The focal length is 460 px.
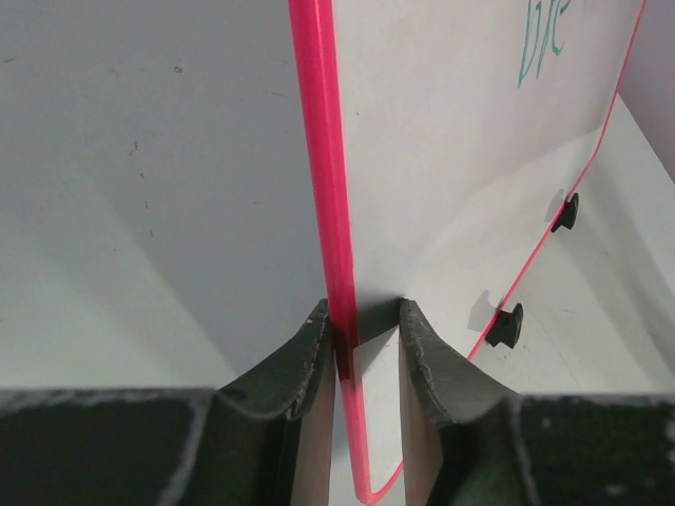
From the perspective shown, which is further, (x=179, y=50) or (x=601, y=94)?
(x=601, y=94)

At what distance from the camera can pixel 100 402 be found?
3.6 centimetres

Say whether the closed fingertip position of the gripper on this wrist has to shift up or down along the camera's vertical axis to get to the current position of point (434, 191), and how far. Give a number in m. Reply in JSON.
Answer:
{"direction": "up", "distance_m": 0.038}

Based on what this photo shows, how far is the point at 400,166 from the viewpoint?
0.377ft

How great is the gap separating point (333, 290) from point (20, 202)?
161mm

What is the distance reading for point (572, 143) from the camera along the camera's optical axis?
298 mm

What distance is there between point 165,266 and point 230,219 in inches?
1.66

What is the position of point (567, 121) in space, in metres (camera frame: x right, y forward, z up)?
(0.140, 0.264, 0.080)

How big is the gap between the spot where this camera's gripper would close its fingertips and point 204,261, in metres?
0.114

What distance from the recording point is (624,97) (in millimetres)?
626

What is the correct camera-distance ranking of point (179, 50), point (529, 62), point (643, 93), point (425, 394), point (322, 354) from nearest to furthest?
point (425, 394) → point (322, 354) → point (529, 62) → point (179, 50) → point (643, 93)

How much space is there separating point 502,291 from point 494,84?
16.3 cm

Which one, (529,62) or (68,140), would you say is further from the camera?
(68,140)

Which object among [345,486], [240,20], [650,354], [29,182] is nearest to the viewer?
[29,182]

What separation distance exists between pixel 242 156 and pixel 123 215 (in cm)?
7.2

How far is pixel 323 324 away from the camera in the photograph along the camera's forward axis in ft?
0.389

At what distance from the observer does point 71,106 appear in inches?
8.84

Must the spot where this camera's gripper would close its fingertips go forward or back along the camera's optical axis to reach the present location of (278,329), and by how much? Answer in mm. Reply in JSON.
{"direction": "forward", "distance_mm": 90}

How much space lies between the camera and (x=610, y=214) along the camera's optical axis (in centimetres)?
46.6

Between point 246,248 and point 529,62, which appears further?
point 246,248

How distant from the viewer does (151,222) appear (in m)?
0.225

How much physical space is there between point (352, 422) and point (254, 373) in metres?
0.075

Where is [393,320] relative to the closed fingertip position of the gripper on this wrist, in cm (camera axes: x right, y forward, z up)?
(0.7, -0.3, -0.3)

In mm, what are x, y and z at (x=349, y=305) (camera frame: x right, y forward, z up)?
(3, 119, -14)

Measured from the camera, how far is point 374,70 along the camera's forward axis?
9.2 cm

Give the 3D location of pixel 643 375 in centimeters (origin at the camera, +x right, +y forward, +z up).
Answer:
(28.4, 39.5, -11.4)

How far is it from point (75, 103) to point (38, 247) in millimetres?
74
